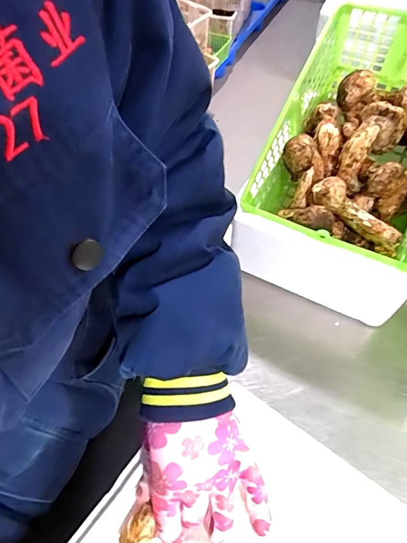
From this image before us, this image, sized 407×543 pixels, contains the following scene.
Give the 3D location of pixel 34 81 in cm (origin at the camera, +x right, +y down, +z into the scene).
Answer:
(-5.7, -6.4, 12.5)

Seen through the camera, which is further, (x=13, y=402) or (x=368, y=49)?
(x=368, y=49)

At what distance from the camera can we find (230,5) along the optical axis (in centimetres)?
192.9

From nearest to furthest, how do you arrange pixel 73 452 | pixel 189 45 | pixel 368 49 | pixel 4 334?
pixel 4 334 → pixel 189 45 → pixel 73 452 → pixel 368 49

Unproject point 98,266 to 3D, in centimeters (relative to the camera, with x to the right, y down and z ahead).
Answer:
(-4.7, -0.2, 17.0)

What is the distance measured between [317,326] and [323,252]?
122 mm

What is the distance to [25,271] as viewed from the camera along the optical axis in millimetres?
155

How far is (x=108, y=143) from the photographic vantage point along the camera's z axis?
163 millimetres

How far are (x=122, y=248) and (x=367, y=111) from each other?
446mm

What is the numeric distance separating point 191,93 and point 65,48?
0.168 meters

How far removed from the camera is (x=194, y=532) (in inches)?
13.21

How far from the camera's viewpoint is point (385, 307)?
0.483 m

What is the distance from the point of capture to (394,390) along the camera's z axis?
0.484 meters

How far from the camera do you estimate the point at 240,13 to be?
1983 mm

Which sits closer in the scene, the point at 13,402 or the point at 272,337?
the point at 13,402

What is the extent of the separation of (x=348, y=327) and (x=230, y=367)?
296 millimetres

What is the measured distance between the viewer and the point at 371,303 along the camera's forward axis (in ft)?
1.599

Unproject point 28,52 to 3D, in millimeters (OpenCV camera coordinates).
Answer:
(-57, -72, 120)

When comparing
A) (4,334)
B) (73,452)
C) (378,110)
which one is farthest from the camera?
(378,110)

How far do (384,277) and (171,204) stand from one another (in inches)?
10.91

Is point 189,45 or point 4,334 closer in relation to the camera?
point 4,334

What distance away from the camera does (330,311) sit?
534mm

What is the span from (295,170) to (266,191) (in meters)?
0.048
